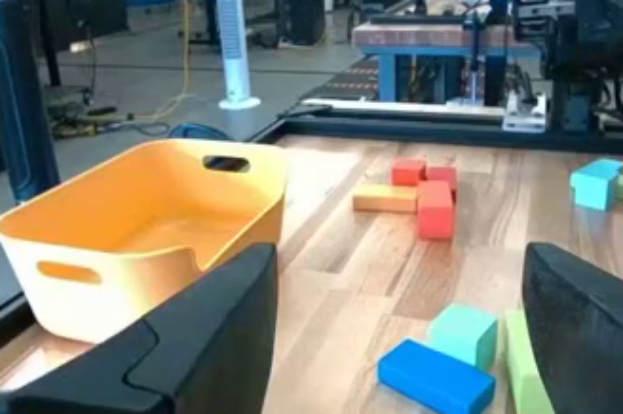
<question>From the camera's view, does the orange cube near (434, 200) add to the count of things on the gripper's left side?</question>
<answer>no</answer>
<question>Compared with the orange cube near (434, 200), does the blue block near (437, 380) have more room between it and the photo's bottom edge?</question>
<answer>no</answer>
